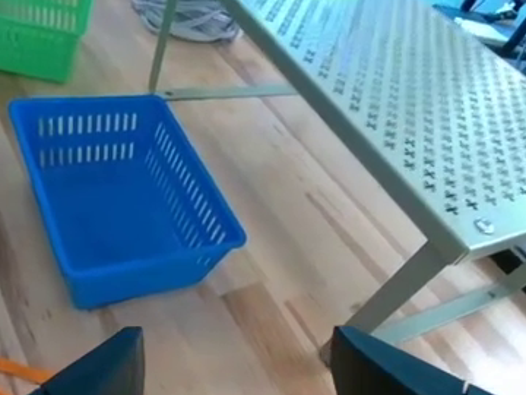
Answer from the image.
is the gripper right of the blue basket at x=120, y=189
yes
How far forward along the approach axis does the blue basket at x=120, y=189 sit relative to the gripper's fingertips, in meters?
around 0.269 m
